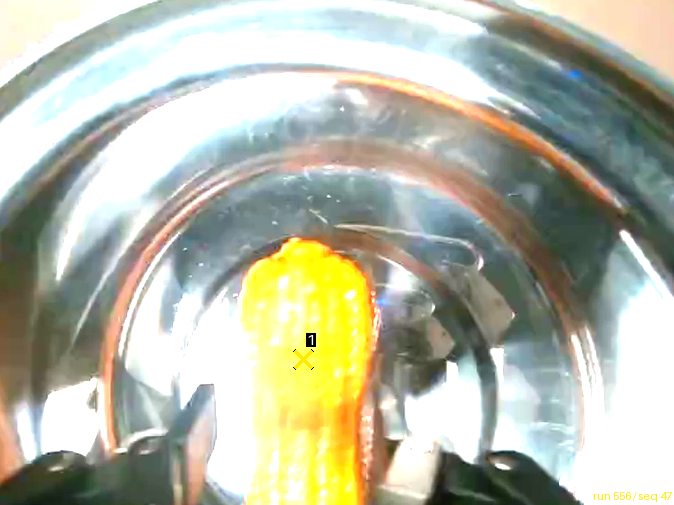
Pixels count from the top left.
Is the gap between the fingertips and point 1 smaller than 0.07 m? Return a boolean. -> True
